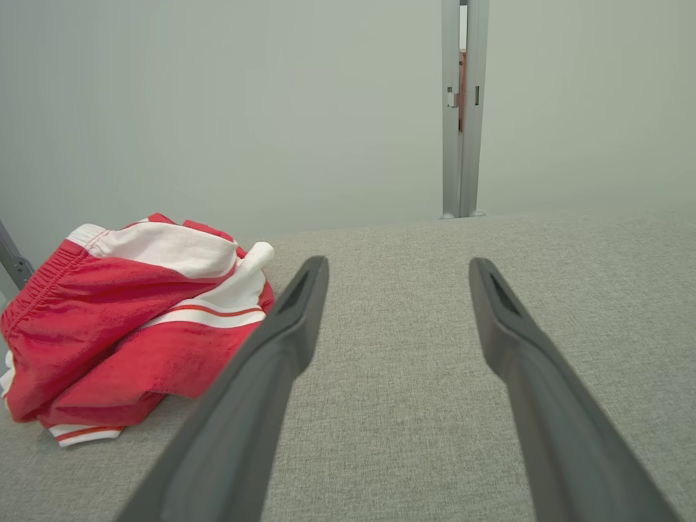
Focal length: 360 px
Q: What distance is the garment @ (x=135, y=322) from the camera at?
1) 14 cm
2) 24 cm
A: 2) 24 cm
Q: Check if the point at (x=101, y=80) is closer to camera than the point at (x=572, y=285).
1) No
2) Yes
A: 1) No
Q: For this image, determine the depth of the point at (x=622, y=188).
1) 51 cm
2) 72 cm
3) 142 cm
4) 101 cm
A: 2) 72 cm
